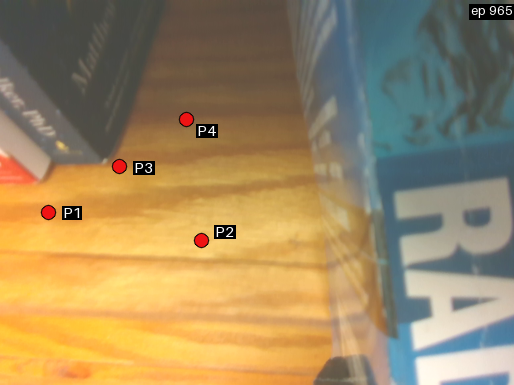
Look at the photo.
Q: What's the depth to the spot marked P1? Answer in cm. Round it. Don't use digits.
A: eighteen centimetres
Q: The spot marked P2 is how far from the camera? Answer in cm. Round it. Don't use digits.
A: eighteen centimetres
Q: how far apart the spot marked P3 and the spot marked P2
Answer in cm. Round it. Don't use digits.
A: four centimetres
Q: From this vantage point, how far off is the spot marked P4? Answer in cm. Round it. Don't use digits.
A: nineteen centimetres
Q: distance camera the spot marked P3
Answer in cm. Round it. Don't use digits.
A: nineteen centimetres
